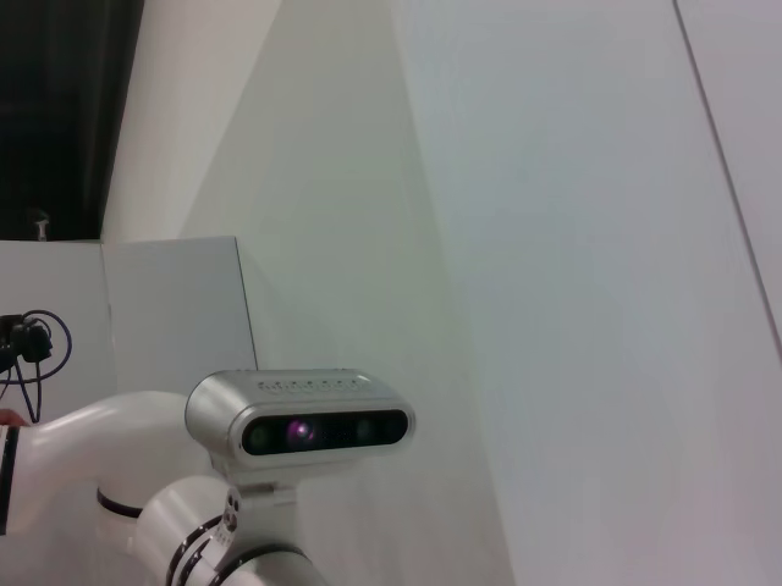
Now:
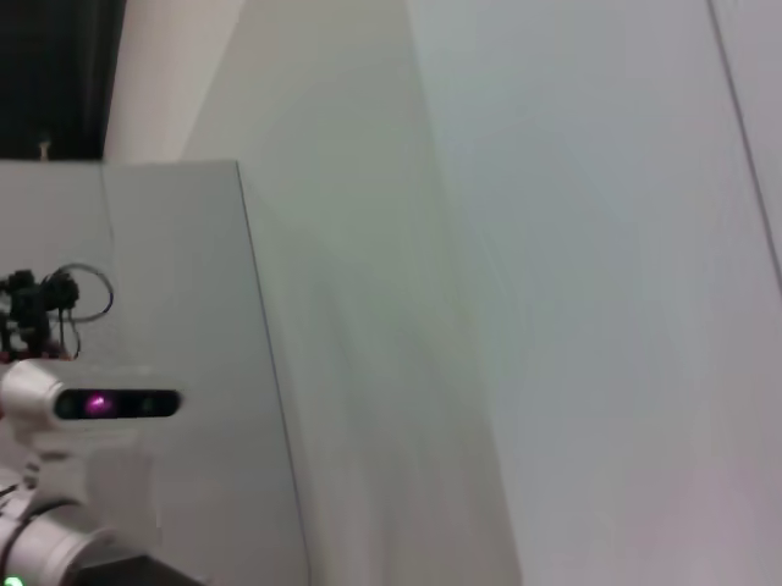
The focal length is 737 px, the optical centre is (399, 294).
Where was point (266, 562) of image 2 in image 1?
out of view
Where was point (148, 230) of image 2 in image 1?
[146, 305]
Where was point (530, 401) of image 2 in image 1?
[533, 471]
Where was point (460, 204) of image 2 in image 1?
[458, 276]
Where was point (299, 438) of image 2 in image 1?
[295, 517]
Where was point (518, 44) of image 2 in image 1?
[513, 124]
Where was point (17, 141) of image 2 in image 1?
[15, 220]
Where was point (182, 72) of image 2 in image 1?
[183, 153]
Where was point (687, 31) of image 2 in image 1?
[674, 111]
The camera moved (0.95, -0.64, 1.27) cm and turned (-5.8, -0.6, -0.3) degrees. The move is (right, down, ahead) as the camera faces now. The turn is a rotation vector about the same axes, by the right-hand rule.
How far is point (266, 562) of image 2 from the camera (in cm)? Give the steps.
In image 1: out of view, so can't triangulate
Depth ≈ 192.0 cm
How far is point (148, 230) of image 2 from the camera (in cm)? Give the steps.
In image 1: (146, 305)
Lens distortion: small
Without the rotation = (146, 305) rotated by (5.8, 0.6, 0.3) degrees = (154, 229)
Parallax in x = 154 - 148 = 6 px, too small to triangulate
Depth ≈ 203.7 cm
